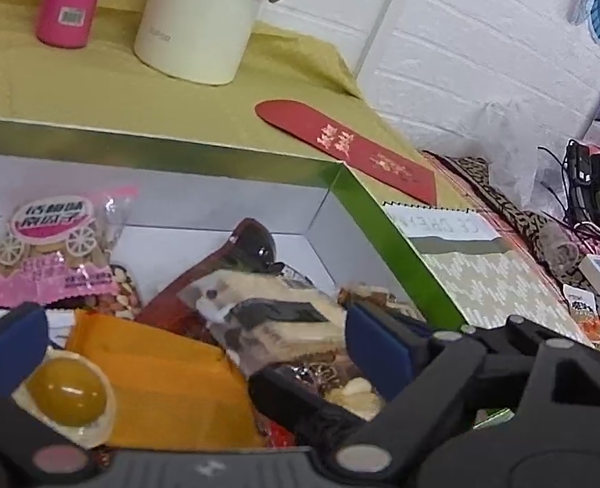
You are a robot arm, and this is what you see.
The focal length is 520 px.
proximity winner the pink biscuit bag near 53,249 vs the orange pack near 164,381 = orange pack
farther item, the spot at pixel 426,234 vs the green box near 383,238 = spot at pixel 426,234
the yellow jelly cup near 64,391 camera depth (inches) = 6
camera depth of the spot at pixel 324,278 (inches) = 14
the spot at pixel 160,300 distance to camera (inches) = 9
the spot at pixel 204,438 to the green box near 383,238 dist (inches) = 7
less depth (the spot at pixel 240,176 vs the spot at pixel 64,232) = spot at pixel 64,232
